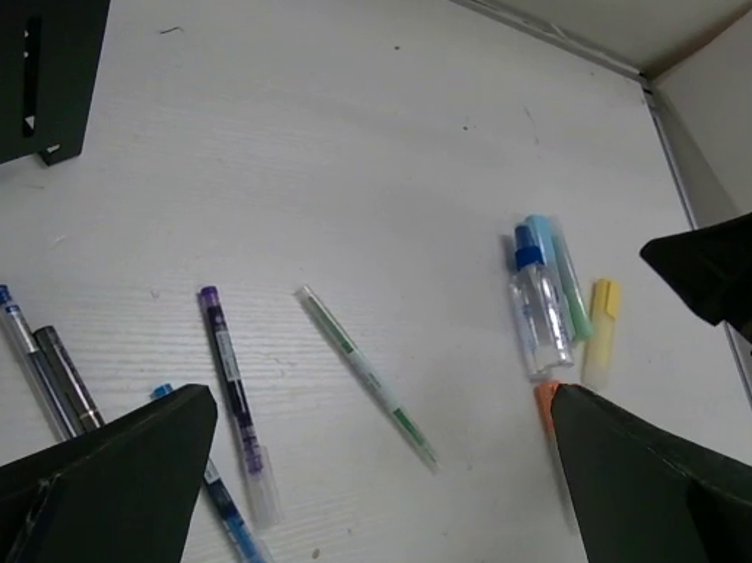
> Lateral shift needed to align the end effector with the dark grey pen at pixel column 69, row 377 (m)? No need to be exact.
Best guess: 0.16 m left.
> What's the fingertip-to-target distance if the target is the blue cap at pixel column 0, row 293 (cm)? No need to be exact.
Around 23 cm to the blue cap at pixel column 0, row 293.
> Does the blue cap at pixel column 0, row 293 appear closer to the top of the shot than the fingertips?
Yes.
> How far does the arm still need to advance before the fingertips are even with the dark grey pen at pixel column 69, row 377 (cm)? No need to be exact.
Still 8 cm.
